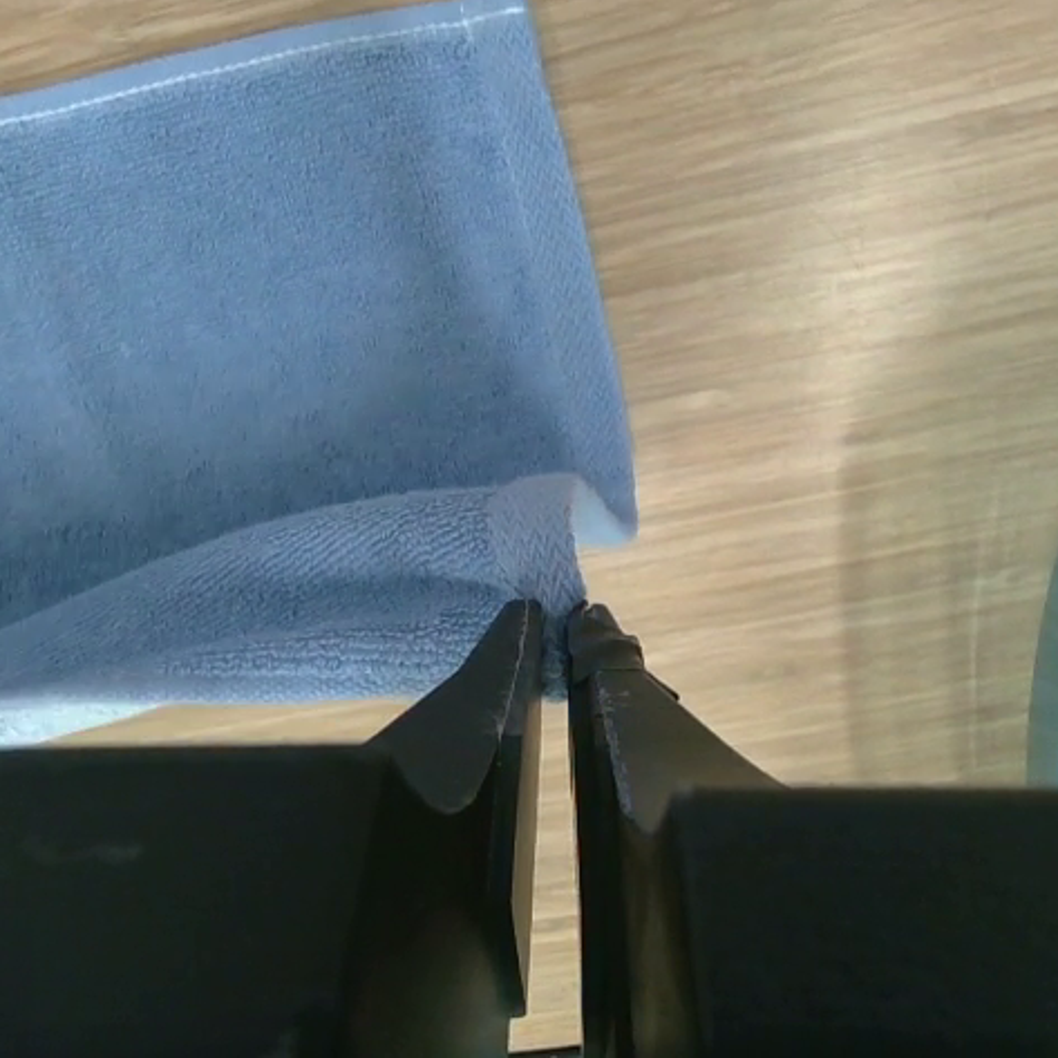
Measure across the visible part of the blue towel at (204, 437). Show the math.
Real size ≈ 14.7 cm
Edges: (124, 70), (262, 702)
Apparent size = √((262 − 124)² + (702 − 70)²) = 647 px
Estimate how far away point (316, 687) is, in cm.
18.3
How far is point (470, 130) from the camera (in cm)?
20.2
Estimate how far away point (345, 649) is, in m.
0.178
